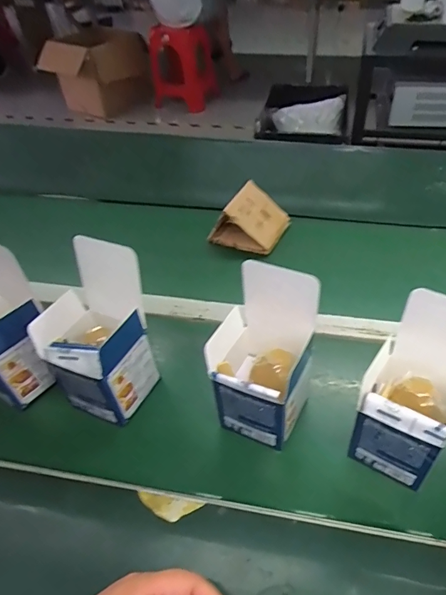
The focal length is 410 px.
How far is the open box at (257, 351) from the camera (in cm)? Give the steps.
Opposite edges: (284, 267), (239, 434)
Physical span: about 18.6 cm
Span in the image = sqrt((284 - 239)^2 + (434 - 267)^2) = 173 px
Depth = focal length * physical span / span in the image = 410 * 18.6 / 173 = 44.1 cm
